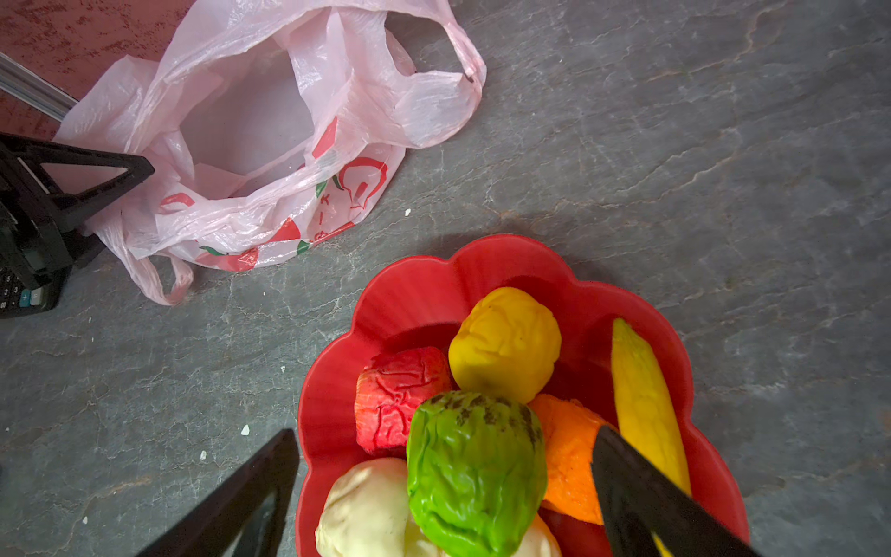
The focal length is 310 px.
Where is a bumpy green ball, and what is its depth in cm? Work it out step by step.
Location: (478, 472)
Endpoints: (409, 474), (546, 474)
Span in the image = 546 − 409 = 137 px
Physical span ≈ 5.9 cm
Depth = focal length × physical span / span in the image = 310 × 5.9 / 137 = 13.4 cm
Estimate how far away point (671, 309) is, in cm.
22.1
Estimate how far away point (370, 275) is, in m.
0.30
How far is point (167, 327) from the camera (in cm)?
34.9
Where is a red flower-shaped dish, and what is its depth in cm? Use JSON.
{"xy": [416, 302], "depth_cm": 24.5}
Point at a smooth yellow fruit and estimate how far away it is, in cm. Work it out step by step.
Location: (506, 345)
Endpoints: (462, 323), (552, 374)
Span in the image = √((552 − 462)² + (374 − 323)²) = 103 px
Physical span ≈ 5.9 cm
Depth = focal length × physical span / span in the image = 310 × 5.9 / 103 = 17.8 cm
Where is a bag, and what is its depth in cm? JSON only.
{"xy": [274, 155], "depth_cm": 38.5}
